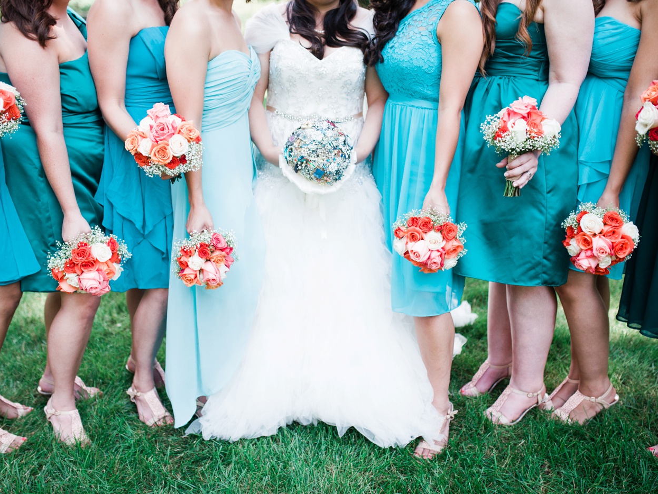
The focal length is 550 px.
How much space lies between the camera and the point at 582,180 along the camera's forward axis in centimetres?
297

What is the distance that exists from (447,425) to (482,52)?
206cm

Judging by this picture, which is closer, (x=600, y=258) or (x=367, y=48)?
(x=600, y=258)

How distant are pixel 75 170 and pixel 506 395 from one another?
2863mm

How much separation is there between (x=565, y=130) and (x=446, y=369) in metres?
1.47

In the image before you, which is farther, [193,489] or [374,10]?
[374,10]

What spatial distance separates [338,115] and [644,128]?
5.43 ft

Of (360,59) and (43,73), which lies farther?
(360,59)

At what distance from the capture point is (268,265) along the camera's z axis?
3.30 meters

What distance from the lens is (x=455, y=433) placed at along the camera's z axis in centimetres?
327

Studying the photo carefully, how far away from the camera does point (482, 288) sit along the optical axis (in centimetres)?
542

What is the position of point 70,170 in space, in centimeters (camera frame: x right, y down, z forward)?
(-138, -41, 294)

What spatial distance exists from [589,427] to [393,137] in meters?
2.05

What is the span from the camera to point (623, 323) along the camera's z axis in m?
4.71

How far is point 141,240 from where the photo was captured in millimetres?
3185

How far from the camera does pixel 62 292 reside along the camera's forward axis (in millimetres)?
3142

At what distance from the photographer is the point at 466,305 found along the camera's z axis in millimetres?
4775

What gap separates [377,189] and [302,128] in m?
0.65

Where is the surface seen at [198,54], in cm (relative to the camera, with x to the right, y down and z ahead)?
(-67, -98, 282)

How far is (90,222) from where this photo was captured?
3.07 metres

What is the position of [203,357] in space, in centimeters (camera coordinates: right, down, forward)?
(-74, 65, 326)
